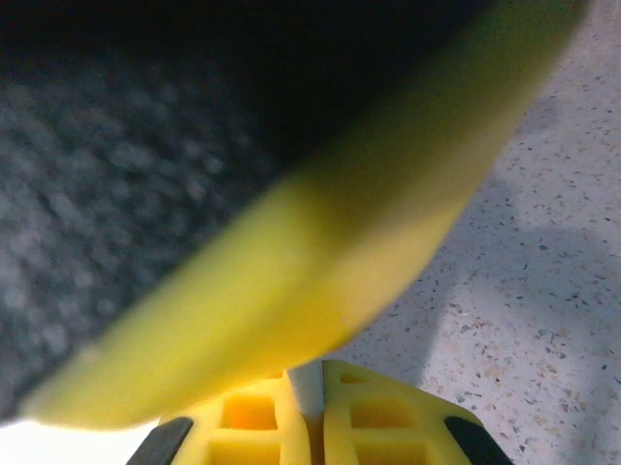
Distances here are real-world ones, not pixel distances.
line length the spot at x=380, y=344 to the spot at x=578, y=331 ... 7.3 cm.
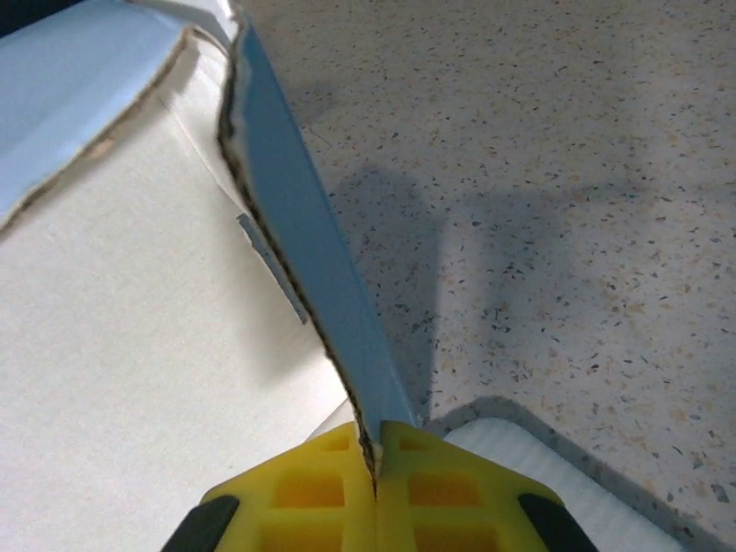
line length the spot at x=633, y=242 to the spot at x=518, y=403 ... 8.2 cm.
